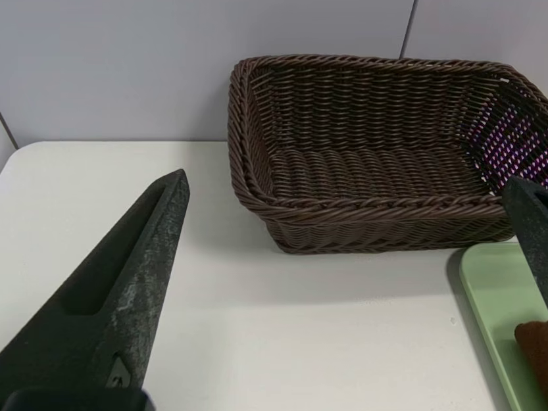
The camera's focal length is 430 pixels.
[INFO] sensor-to-spot at 461,223 distance (cm): 32.9
[INFO] less depth (the spot at 502,377 vs the dark basket at 404,150): spot at 502,377
[INFO] depth of the spot at 118,124 (cm): 46.7
[INFO] farther from camera (the spot at 340,186 vs the spot at 336,298): spot at 340,186
[INFO] the spot at 167,392 camera depth (cm): 30.0
[INFO] measured distance the spot at 351,317 to the dark basket at 404,150 (cm): 21.5
[INFO] the spot at 351,317 depth estimate (cm): 34.0
[INFO] the spot at 118,124 / the spot at 461,223 distance (cm): 35.9
